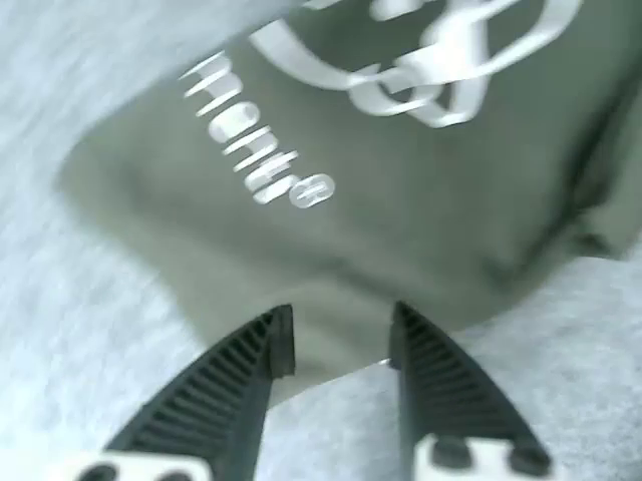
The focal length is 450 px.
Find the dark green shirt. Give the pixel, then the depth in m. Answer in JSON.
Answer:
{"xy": [421, 200], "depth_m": 0.208}

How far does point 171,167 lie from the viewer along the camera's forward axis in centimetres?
20.4

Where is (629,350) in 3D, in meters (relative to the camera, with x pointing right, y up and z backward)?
(0.159, -0.056, -0.233)

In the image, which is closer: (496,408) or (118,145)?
(496,408)

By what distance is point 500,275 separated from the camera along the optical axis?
0.220m

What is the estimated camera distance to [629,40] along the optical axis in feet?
0.611

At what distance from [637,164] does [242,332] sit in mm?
192

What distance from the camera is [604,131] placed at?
0.199 metres

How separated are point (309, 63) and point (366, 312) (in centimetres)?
11.9

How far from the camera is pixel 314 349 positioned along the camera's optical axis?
0.765 feet

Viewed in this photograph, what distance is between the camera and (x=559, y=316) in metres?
0.227

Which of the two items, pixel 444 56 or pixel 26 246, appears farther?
pixel 26 246

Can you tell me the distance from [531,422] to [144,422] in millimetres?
229

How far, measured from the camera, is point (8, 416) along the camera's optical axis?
24.7 cm

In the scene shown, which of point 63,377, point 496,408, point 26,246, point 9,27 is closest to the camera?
point 496,408

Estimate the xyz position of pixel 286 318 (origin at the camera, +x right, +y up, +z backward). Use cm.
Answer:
(-0.9, -2.1, -12.5)

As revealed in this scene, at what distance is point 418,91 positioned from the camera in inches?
7.62

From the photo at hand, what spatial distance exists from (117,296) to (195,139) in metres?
0.088
